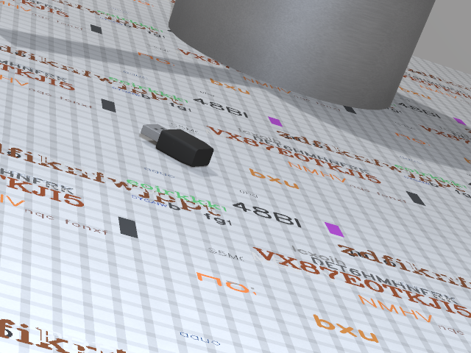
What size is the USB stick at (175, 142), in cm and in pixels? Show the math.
Actual span ≈ 3.6 cm
Endpoints: (143, 125), (209, 161)
Apparent span = √((209 − 143)² + (161 − 125)²) = 75 px
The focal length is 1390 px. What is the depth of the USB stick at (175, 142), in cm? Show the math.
Distance from the camera = focal length × actual span ÷ apparent span = 1390 × 3.6 ÷ 75 = 66.7 cm
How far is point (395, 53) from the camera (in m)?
0.911
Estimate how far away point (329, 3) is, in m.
0.871
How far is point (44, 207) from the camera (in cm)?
52.8
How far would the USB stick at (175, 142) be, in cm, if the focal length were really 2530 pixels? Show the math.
Distance from the camera = focal length × actual span ÷ apparent span = 2530 × 3.6 ÷ 75 = 121.4 cm
